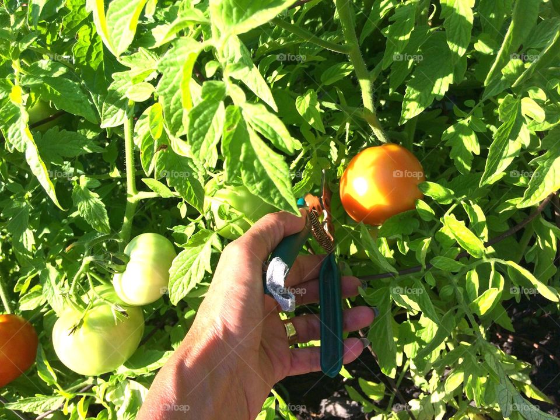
### How far from the camera would you say the unripe green tomato at <98, 335> is, in centimetres?
65.5 cm from the camera.

### What's the distance from my viewpoint to the orange tomato at <381, 184>, in centimetres?
I'd estimate 61.5 cm.

### Which is at a greater distance from the camera, the coiled spring or the point at <249, 6>?
The farther one is the coiled spring.

### If I'm looking through this camera, how far away is the tomato stem at <129, 178>, in centimetres?
I'd say 67.1 cm.

### Compare the depth of the point at <326, 11> and the point at <142, 137>. Which is farther?
The farther one is the point at <326, 11>.

### The pruning shears are how far from the camera, in centimetres?
The camera is 65.8 cm from the pruning shears.

### Estimate the distance between the camera and the point at <356, 192>. Report lengths in centimetres.
The depth is 63.0 cm.

